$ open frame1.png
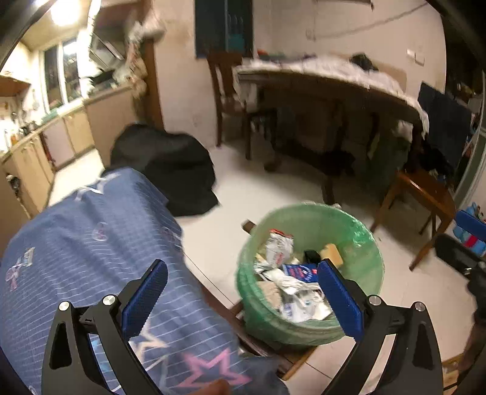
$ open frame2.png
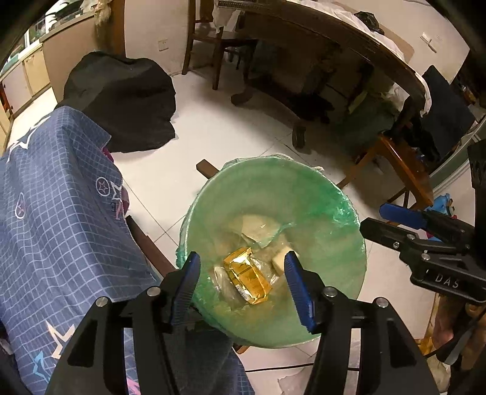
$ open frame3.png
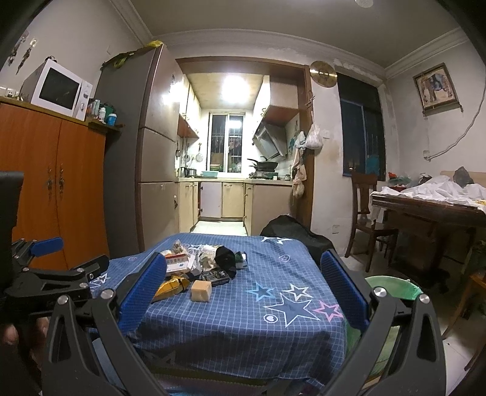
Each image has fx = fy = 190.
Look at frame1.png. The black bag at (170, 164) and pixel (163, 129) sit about 17.9 in from each other.
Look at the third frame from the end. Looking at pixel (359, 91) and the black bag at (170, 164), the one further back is the black bag at (170, 164).
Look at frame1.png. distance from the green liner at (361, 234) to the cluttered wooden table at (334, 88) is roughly 19.5 in
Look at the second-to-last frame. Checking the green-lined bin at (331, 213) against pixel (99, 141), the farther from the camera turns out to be pixel (99, 141).
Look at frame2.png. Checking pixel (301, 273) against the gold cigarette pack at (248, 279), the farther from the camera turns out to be the gold cigarette pack at (248, 279).
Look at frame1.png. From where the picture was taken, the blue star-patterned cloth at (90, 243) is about 8.9 in away.
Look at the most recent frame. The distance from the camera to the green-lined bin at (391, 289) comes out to 16.0 in.
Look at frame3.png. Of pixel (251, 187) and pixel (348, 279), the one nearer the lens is pixel (348, 279).
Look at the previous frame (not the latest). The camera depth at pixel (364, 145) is 39.7 in.
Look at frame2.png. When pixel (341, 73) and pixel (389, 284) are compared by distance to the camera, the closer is pixel (389, 284).
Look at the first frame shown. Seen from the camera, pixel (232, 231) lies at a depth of 36.6 in.
